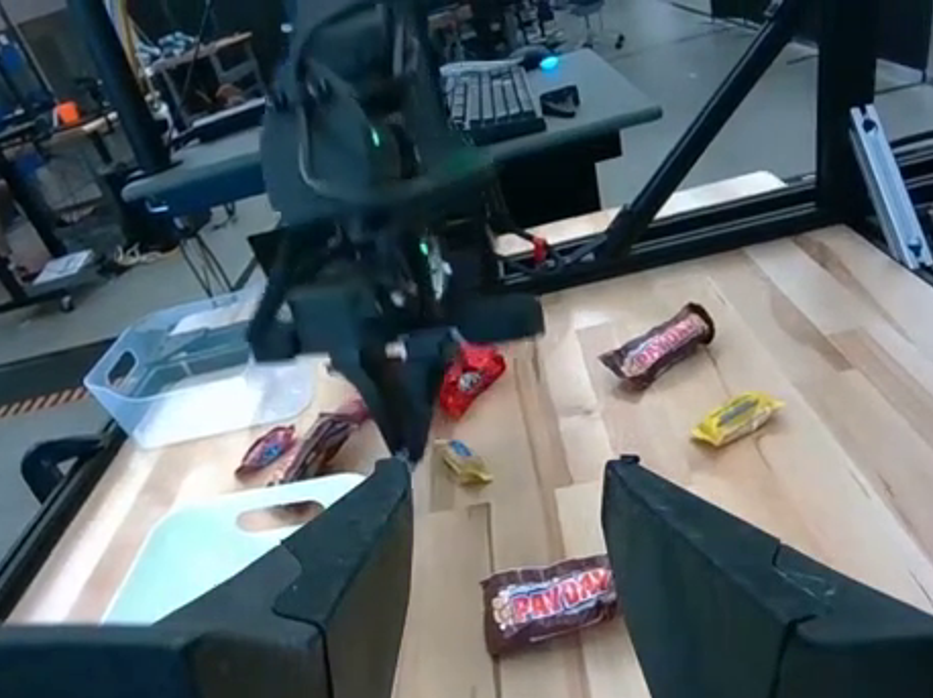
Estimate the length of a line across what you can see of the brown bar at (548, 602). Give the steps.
Actual size ≈ 3.6 cm
Edge pixels: (541, 565), (555, 637)
Size in pixels = √((555 - 541)² + (637 - 565)²) = 73 px
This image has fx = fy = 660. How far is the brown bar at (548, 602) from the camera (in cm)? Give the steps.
Distance = focal length · actual size / size in pixels = 660 · 3.6 / 73 = 32.5 cm
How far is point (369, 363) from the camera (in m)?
0.396
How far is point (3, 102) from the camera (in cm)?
358.3
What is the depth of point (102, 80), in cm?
93.7
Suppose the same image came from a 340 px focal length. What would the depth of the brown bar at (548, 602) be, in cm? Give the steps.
Distance = focal length · actual size / size in pixels = 340 · 3.6 / 73 = 16.8 cm
